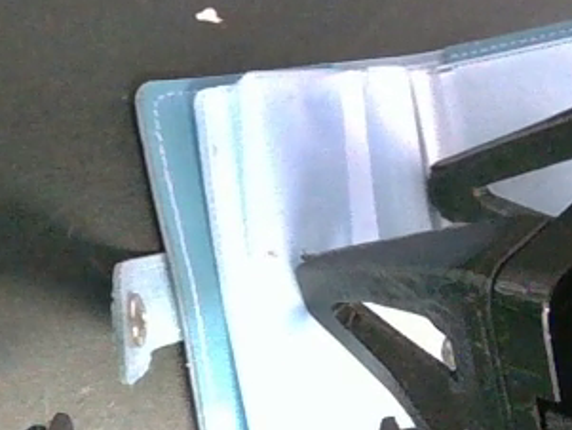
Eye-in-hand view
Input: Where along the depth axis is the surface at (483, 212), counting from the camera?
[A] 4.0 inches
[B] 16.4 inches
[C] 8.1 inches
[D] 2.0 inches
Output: C
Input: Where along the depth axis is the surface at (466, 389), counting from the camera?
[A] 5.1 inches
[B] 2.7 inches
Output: A
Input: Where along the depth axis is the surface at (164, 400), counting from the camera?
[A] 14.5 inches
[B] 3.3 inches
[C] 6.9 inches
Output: C
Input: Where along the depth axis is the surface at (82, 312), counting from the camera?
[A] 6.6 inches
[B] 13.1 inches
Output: A
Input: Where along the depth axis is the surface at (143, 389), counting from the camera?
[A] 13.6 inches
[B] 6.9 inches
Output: B
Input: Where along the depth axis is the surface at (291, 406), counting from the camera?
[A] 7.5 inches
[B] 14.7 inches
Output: A
